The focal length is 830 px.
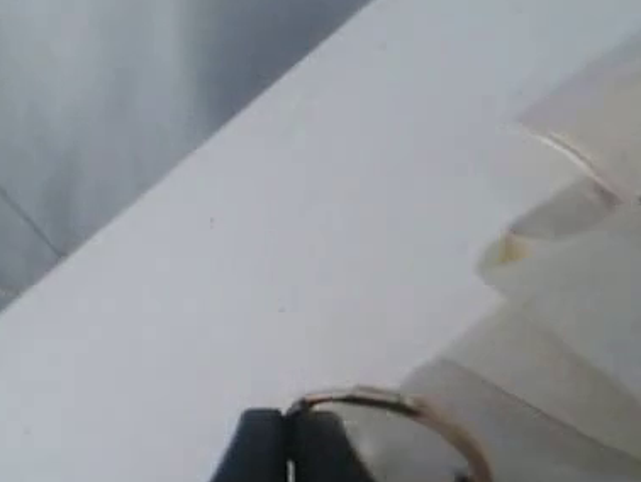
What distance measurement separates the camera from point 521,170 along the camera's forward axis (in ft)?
1.35

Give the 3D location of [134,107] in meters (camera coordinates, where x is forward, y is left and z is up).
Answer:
(0.540, 0.121, 0.087)

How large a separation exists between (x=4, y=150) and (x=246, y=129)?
14.8 cm

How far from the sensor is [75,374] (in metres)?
0.43

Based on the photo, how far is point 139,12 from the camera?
0.51 metres

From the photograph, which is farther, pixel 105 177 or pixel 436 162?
pixel 105 177

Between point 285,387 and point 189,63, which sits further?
point 189,63

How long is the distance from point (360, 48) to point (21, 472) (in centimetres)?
31.0

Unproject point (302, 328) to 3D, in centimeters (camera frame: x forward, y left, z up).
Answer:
(40.2, 0.9, -4.2)

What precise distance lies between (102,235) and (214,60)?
0.15 metres

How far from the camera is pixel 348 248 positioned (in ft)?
1.38

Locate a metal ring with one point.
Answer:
(423, 416)

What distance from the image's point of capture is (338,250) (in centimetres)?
42.2

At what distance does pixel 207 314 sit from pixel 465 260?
134 mm

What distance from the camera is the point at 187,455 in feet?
1.25

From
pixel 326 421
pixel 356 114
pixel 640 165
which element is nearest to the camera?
pixel 326 421

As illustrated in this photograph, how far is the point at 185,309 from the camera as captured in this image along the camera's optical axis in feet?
1.43

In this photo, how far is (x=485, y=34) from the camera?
0.48m
